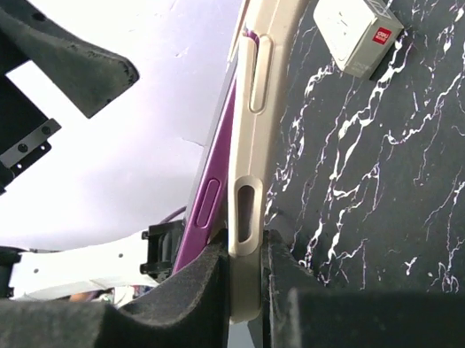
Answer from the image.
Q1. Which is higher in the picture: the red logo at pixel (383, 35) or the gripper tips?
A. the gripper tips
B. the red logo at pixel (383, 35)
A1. B

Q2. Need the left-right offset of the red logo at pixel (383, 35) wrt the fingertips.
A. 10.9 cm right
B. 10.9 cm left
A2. A

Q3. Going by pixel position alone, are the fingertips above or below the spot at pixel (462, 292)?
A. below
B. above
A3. B

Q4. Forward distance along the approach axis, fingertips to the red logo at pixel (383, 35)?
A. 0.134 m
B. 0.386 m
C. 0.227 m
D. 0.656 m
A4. C

